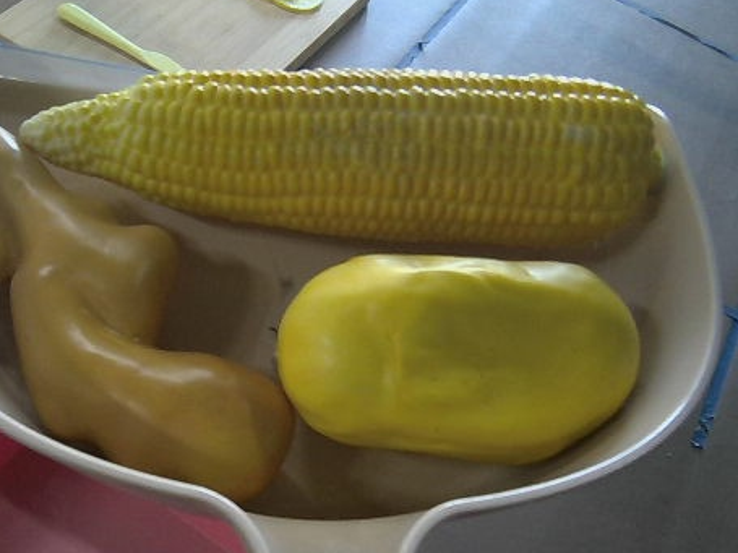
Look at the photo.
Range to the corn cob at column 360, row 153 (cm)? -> 20.6
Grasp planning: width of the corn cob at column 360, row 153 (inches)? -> 1.8
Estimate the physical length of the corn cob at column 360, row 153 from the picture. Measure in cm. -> 17.9
